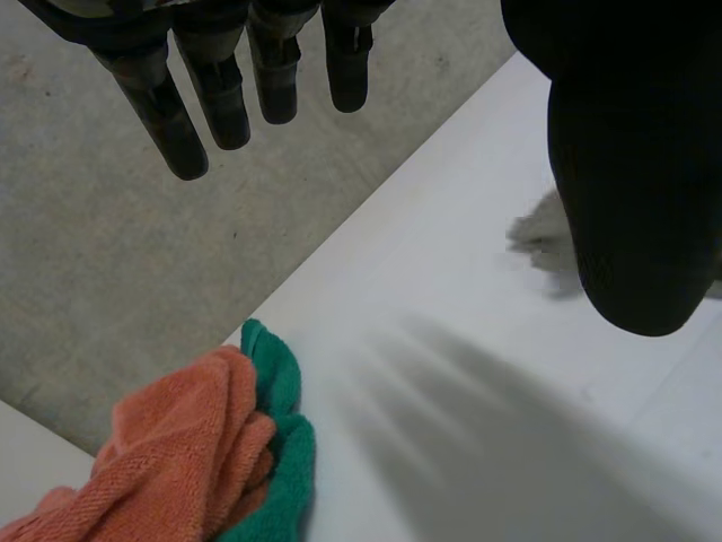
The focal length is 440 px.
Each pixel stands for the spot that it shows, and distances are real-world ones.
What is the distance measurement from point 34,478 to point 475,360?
53.0 centimetres

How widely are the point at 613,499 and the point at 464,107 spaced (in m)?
0.650

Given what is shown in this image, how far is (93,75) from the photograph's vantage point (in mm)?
543

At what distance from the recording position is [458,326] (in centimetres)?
29.5

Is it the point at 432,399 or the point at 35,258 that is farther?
the point at 35,258

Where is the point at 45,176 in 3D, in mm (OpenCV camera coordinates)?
(-392, -122, 544)

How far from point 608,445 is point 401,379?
14.0 cm

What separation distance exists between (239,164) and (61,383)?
1.255 feet

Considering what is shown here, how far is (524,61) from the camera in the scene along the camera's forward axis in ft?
2.170

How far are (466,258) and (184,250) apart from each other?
1.391 feet

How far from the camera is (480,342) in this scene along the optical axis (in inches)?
10.58

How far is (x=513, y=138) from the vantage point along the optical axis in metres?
0.464

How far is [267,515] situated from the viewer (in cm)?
22.8

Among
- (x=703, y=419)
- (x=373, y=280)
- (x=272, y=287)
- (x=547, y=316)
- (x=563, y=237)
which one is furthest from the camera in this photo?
(x=272, y=287)

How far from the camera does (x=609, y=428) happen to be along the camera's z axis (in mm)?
179

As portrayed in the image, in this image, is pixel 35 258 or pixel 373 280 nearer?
pixel 373 280

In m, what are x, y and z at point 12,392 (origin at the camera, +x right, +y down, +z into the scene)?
(-0.456, 0.154, 0.573)

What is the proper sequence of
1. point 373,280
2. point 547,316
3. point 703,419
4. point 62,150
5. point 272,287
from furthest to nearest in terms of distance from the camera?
point 272,287 > point 62,150 > point 373,280 > point 547,316 > point 703,419

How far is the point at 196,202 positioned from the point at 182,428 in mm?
440

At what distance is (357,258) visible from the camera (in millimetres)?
519

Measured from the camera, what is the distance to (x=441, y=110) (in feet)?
2.347

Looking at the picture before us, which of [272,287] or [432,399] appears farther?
[272,287]

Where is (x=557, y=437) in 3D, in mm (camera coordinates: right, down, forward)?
(85, 71, 191)
